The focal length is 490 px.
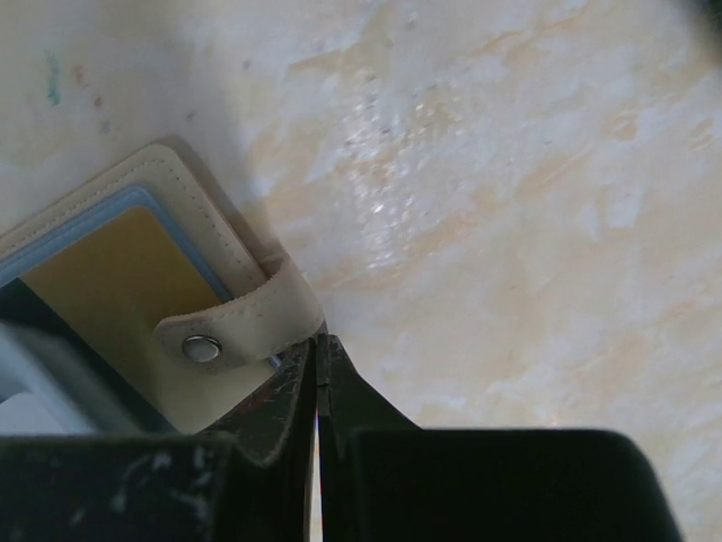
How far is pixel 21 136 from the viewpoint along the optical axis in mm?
106

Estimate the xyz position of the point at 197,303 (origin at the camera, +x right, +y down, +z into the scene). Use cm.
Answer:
(-4.5, 0.9, 13.2)

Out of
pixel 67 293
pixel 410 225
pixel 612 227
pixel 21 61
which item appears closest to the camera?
pixel 21 61

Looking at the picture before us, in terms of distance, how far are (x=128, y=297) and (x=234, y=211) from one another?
0.036m

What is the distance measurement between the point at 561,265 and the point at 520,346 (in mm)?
32

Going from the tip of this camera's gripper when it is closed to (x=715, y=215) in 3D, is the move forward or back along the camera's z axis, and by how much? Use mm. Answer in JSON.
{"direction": "forward", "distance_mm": 25}

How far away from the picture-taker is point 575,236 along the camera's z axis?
0.529ft

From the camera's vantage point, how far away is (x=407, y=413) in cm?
17.8

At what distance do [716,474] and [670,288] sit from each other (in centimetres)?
14.0

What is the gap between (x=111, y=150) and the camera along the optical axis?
11.2cm

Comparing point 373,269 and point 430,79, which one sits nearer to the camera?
point 430,79

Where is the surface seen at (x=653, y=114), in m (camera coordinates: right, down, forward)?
(0.086, -0.046, 0.148)

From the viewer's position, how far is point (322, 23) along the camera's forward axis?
0.369 ft

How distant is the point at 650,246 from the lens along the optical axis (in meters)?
0.172

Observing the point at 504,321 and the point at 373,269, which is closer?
the point at 373,269

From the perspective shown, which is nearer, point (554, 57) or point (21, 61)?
point (21, 61)

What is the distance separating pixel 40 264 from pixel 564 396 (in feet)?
0.614

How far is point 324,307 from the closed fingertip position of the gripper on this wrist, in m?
0.010

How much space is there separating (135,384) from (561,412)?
0.530 feet

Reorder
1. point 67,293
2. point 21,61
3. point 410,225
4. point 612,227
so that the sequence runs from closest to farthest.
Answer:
point 21,61 → point 67,293 → point 410,225 → point 612,227

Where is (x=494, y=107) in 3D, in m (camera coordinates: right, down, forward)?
(0.036, -0.044, 0.133)

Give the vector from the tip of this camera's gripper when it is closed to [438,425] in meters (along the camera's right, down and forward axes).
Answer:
(0.042, 0.036, 0.037)

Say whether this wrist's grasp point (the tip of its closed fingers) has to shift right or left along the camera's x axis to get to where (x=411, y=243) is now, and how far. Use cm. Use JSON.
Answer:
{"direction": "right", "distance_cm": 2.8}

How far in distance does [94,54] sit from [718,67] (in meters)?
0.167

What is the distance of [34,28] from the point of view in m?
0.098

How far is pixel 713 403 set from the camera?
0.226 metres

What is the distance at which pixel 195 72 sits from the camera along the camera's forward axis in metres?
0.110
